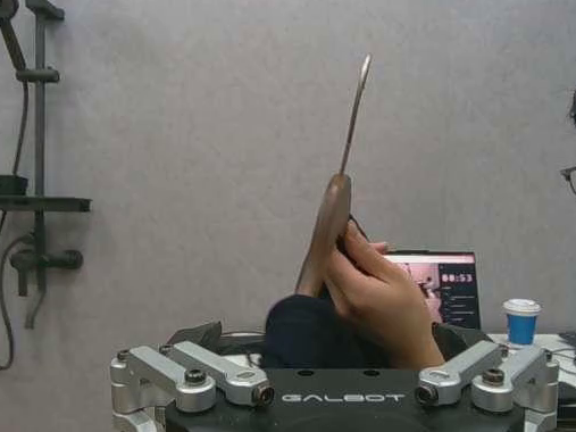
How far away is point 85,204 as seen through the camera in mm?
1261

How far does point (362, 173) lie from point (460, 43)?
0.478 m

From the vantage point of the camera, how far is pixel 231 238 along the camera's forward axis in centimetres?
131.6

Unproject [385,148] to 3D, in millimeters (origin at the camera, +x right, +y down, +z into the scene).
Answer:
(288, -199, 1304)

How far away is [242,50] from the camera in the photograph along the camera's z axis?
1.310 meters

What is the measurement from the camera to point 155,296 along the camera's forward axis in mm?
1322

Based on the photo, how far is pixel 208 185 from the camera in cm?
131.6

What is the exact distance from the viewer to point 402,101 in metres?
1.302

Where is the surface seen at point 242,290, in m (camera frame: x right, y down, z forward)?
(-0.133, 0.220, 1.317)

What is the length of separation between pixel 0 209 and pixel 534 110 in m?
1.527

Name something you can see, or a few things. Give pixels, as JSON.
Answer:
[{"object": "metal hook", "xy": [358, 94]}]

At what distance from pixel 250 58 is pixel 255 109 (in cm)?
14.9

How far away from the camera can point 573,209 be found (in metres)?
1.296

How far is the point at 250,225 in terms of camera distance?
131.5 cm

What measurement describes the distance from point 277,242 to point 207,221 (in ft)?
0.708
